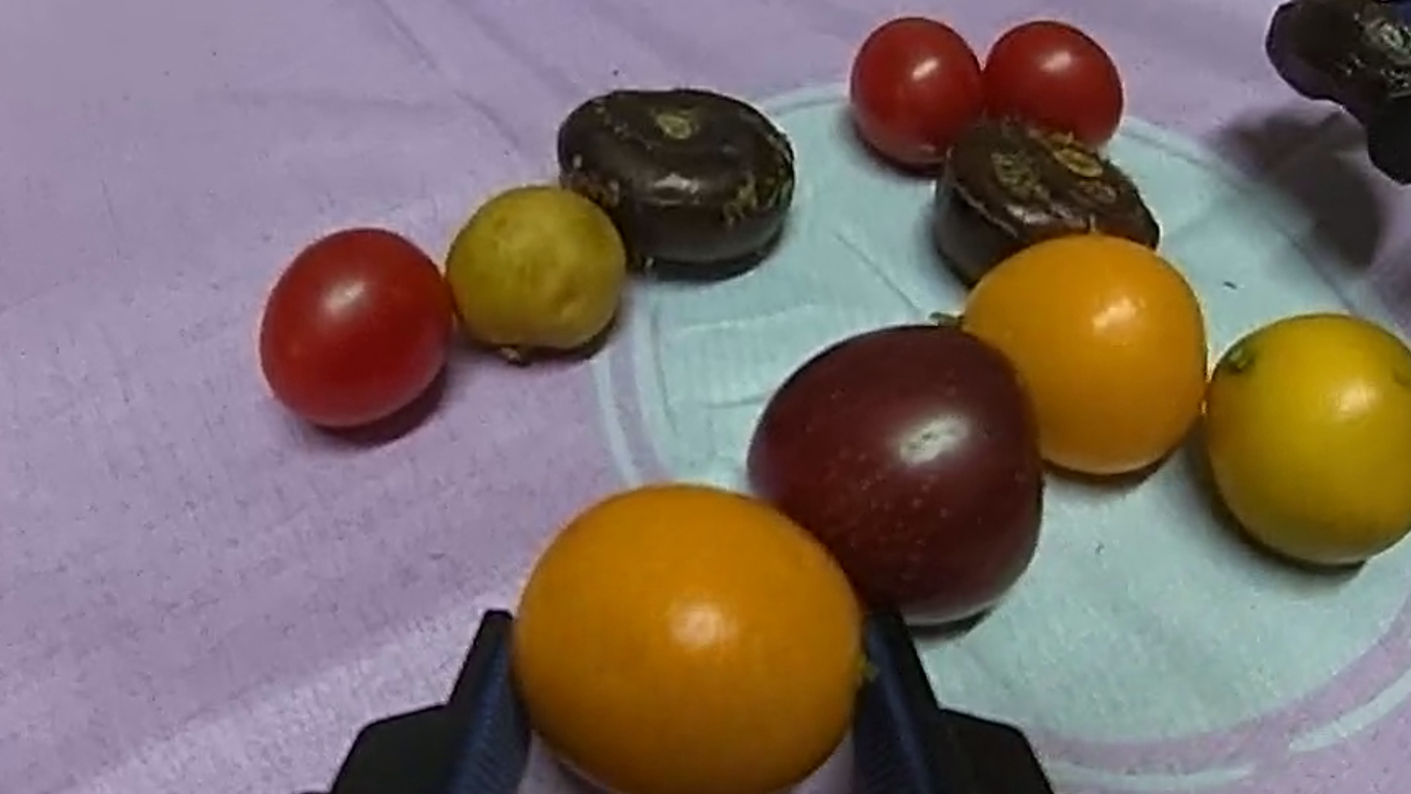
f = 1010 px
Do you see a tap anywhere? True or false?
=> False
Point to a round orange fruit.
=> (689, 645)
